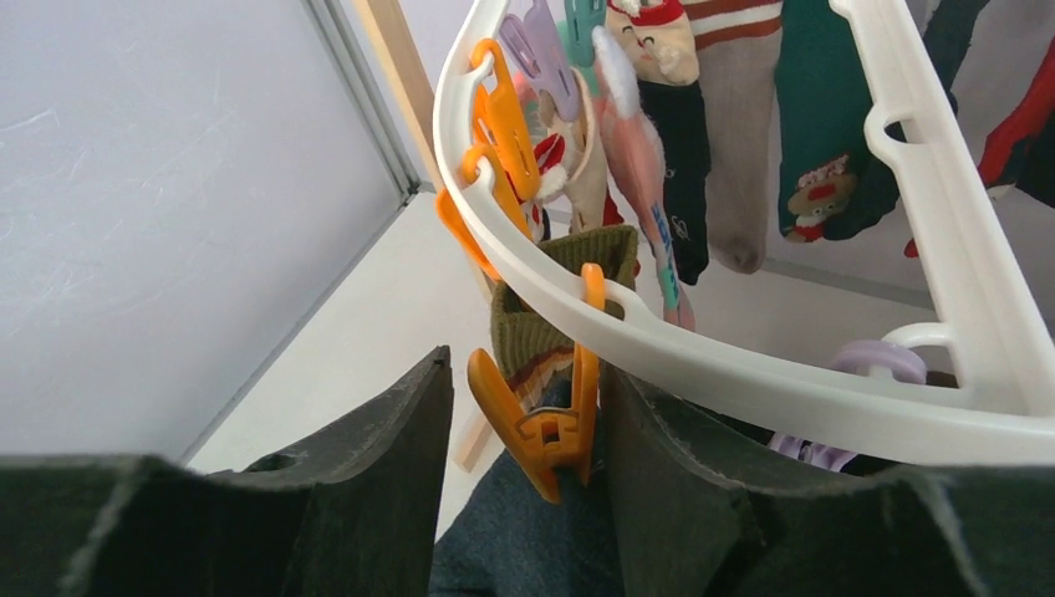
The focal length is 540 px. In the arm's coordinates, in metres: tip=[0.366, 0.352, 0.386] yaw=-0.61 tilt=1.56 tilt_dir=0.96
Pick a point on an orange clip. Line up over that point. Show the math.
Orange clip: pixel (548, 435)
Spot straight below the gripper: (526, 359)
Offset right in the picture ≈ 0.004 m
Offset up in the picture ≈ -0.019 m
Picture right, in the arm's axes = (cos(yaw), sin(yaw)) = (cos(-0.61), sin(-0.61)) = (0.820, -0.573)
Picture up, in the arm's axes = (-sin(yaw), cos(yaw)) = (0.573, 0.820)
Move = offset right · picture right + offset up · picture up = 0.004 · (0.820, -0.573) + (-0.019) · (0.573, 0.820) = (-0.008, -0.018) m
Goal = tip + move = (0.366, 0.352) + (-0.008, -0.018) = (0.358, 0.334) m
Distance to move = √((-0.008)² + (-0.018)²) = 0.01970 m
Lined up already (within 0.02 m)? 0.01970 < 0.02, so yes
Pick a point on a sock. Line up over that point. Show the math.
Sock: pixel (734, 24)
Spot straight below the gripper: (526, 359)
Offset right in the picture ≈ 0.124 m
Offset up in the picture ≈ 0.272 m
Picture right, in the arm's axes = (cos(yaw), sin(yaw)) = (cos(-0.61), sin(-0.61)) = (0.820, -0.573)
Picture up, in the arm's axes = (-sin(yaw), cos(yaw)) = (0.573, 0.820)
Move = offset right · picture right + offset up · picture up = 0.124 · (0.820, -0.573) + 0.272 · (0.573, 0.820) = (0.258, 0.152) m
Goal = tip + move = (0.366, 0.352) + (0.258, 0.152) = (0.624, 0.504) m
Distance to move = √(0.258² + 0.152²) = 0.299 m
Lined up already (within 0.02 m)? 0.299 ≥ 0.02, so no
